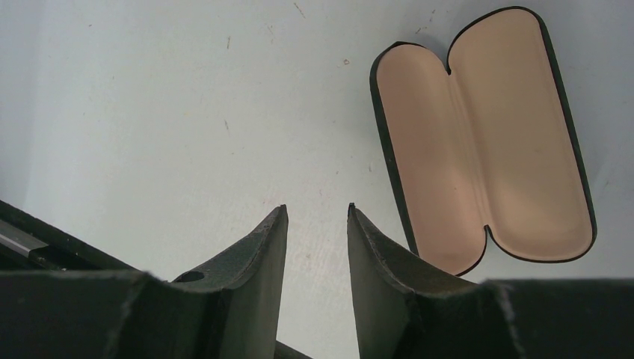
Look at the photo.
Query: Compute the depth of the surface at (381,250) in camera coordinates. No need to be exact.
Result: 9 cm
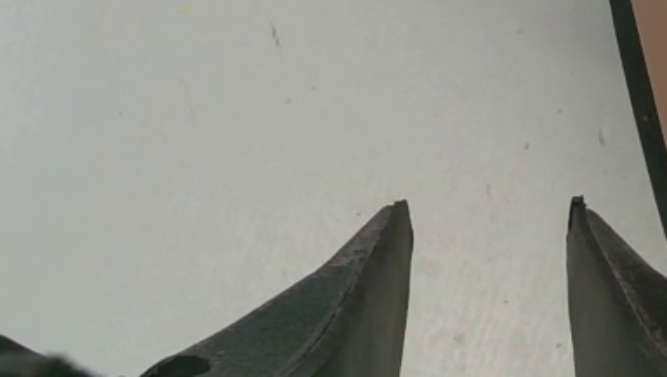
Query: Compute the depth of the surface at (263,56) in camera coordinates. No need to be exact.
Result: 30 cm
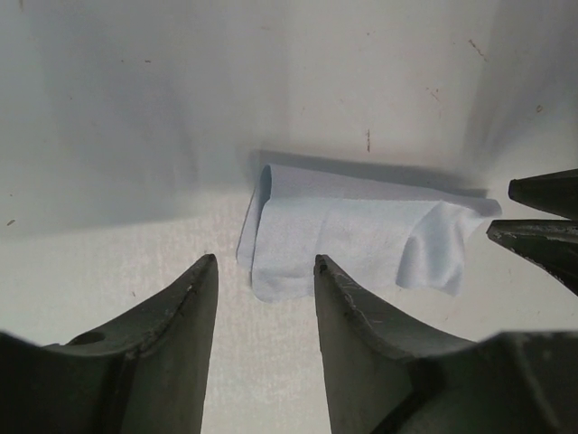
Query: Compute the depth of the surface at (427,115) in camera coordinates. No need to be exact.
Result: 19 cm
